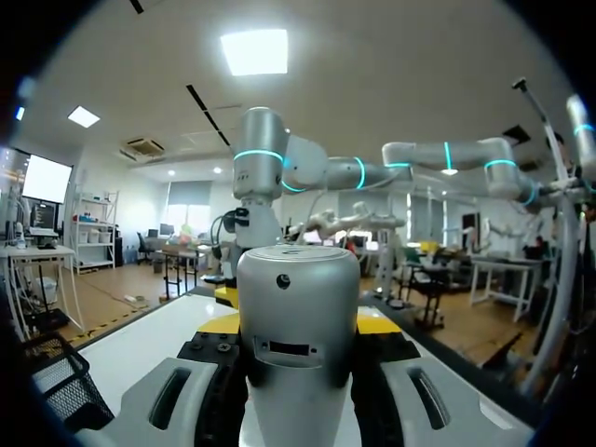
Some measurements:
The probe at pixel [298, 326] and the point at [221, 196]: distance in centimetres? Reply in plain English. Around 518 cm.
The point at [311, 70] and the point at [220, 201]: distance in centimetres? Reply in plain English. Around 396 cm.
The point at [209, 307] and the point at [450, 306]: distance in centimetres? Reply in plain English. Around 319 cm.
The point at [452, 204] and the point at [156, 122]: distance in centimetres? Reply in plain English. Around 662 cm.
